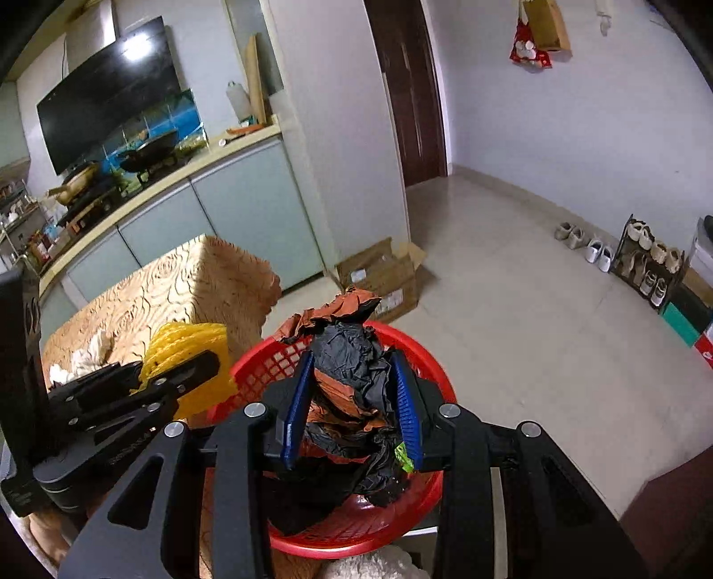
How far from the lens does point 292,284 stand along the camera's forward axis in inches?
51.94

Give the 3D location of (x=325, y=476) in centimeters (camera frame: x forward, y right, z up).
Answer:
(9.2, -1.1, -7.4)

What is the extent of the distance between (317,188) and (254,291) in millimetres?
411

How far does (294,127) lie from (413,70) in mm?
1422

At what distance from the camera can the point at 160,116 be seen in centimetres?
94.7

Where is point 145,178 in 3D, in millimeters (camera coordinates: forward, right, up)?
(922, -973, 532)

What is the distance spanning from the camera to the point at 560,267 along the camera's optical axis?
1085mm

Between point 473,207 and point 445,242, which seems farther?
point 473,207

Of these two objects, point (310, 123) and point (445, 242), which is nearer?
point (310, 123)

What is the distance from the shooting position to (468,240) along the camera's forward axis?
137.8 centimetres

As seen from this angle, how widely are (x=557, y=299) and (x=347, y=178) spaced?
3.301 feet

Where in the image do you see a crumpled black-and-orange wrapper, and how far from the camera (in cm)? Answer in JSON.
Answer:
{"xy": [348, 391], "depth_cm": 9.7}

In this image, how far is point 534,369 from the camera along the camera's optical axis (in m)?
0.791

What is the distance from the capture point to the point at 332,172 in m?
0.810

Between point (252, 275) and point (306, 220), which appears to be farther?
point (306, 220)

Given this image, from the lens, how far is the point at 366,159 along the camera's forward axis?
83.2 cm

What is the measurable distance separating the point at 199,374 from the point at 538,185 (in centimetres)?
197.1

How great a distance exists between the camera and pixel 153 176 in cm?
90.1
